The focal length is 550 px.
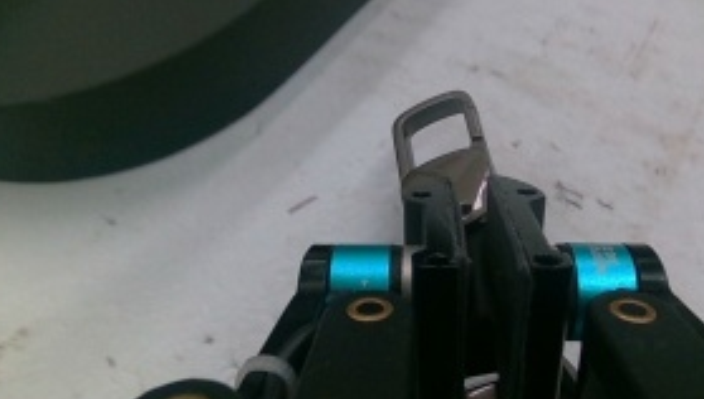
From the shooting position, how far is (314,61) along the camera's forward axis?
17.7cm

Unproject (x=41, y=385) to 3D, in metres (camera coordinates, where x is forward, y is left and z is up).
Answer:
(0.132, 0.070, -0.042)

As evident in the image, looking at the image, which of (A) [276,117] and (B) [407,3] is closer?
(A) [276,117]

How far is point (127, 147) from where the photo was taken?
0.156m

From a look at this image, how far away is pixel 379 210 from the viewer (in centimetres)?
14.5

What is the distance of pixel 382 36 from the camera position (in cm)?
18.0

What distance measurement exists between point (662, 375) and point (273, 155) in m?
0.121

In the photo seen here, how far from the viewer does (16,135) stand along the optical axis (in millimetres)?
146

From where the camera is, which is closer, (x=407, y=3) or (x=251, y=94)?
(x=251, y=94)

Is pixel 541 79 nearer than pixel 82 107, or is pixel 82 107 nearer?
pixel 82 107

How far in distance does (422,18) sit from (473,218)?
0.338 ft

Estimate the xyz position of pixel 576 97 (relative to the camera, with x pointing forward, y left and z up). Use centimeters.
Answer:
(15.7, -6.7, 3.1)

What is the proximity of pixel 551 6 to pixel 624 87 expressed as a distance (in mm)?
41

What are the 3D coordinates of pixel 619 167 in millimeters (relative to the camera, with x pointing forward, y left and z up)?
(142, -73, 9)

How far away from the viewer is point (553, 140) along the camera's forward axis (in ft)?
0.491

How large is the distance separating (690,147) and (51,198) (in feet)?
0.581

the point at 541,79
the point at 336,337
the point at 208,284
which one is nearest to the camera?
the point at 336,337

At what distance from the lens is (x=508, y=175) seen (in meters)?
0.145

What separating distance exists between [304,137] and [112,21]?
0.088 metres

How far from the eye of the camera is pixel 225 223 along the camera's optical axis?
0.149 m

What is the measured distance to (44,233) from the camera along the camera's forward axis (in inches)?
6.08

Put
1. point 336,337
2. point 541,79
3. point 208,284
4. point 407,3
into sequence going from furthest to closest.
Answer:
point 407,3
point 541,79
point 208,284
point 336,337

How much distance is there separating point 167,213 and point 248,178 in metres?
0.023
